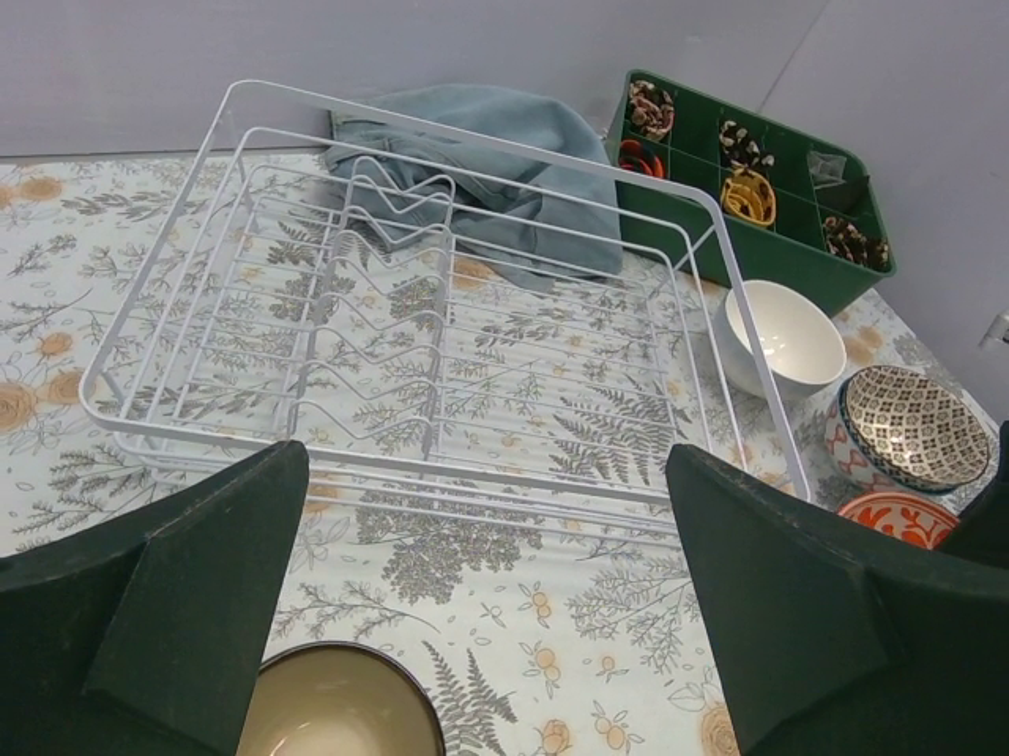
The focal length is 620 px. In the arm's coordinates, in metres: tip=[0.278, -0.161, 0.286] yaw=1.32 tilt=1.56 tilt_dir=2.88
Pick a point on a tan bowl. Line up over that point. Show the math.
Tan bowl: pixel (327, 700)
Where the gripper would land: (371, 674)
Error right in the picture ≈ -0.020 m
Error up in the picture ≈ -0.008 m
Picture right, in the arm's axes = (cos(yaw), sin(yaw)) = (cos(1.32), sin(1.32)) = (0.248, 0.969)
Picture up, in the arm's axes = (-sin(yaw), cos(yaw)) = (-0.969, 0.248)
Move = error right × picture right + error up × picture up = -0.020 × (0.248, 0.969) + (-0.008) × (-0.969, 0.248) = (0.003, -0.021) m
Target = tip + move = (0.278, -0.161) + (0.003, -0.021) = (0.281, -0.182) m
Distance to move = √(0.003² + (-0.021)²) = 0.021 m
Already lined up (within 0.02 m)? 0.021 ≥ 0.02, so no
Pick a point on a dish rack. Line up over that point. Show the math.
Dish rack: pixel (306, 315)
Where the gripper would land: (371, 674)
Error right in the picture ≈ -0.079 m
Error up in the picture ≈ 0.270 m
Picture right, in the arm's axes = (cos(yaw), sin(yaw)) = (cos(1.32), sin(1.32)) = (0.248, 0.969)
Picture up, in the arm's axes = (-sin(yaw), cos(yaw)) = (-0.969, 0.248)
Move = error right × picture right + error up × picture up = -0.079 × (0.248, 0.969) + 0.270 × (-0.969, 0.248) = (-0.281, -0.010) m
Target = tip + move = (0.278, -0.161) + (-0.281, -0.010) = (-0.003, -0.171) m
Distance to move = √((-0.281)² + (-0.010)²) = 0.281 m
Already lined up (within 0.02 m)? 0.281 ≥ 0.02, so no
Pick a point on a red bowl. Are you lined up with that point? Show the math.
Red bowl: pixel (908, 518)
Where the gripper would land: (371, 674)
Error right in the picture ≈ 0.326 m
Error up in the picture ≈ 0.102 m
Picture right, in the arm's axes = (cos(yaw), sin(yaw)) = (cos(1.32), sin(1.32)) = (0.248, 0.969)
Picture up, in the arm's axes = (-sin(yaw), cos(yaw)) = (-0.969, 0.248)
Move = error right × picture right + error up × picture up = 0.326 × (0.248, 0.969) + 0.102 × (-0.969, 0.248) = (-0.018, 0.341) m
Target = tip + move = (0.278, -0.161) + (-0.018, 0.341) = (0.260, 0.180) m
Distance to move = √((-0.018)² + 0.341²) = 0.341 m
Lined up (within 0.02 m)? 0.341 ≥ 0.02, so no
